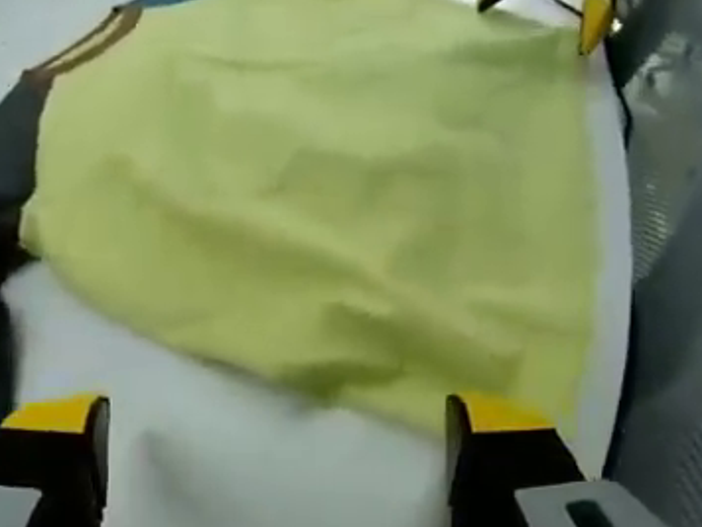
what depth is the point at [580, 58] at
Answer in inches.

10.6

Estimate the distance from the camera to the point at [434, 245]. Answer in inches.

6.8

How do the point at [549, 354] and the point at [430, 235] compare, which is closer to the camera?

point at [549, 354]

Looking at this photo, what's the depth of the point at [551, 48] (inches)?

10.6

